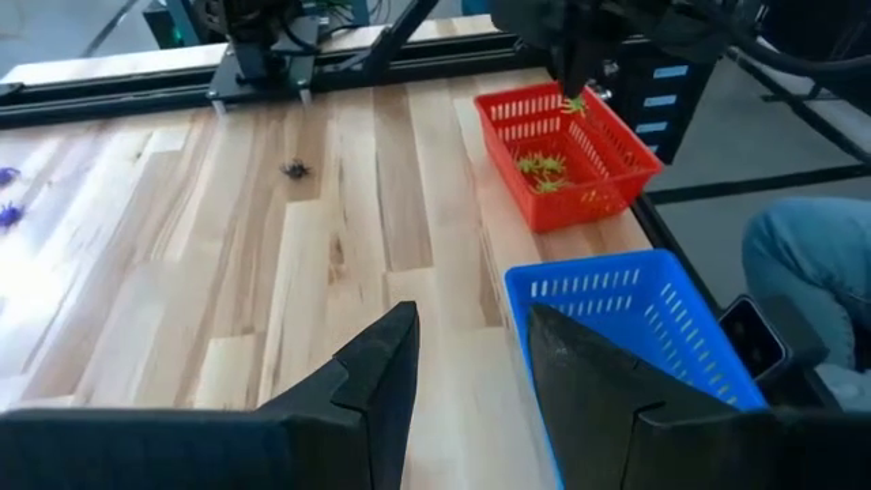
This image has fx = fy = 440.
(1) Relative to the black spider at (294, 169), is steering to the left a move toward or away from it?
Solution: Toward.
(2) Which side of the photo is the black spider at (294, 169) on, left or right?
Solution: Left.
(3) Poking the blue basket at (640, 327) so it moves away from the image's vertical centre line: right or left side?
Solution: Left.
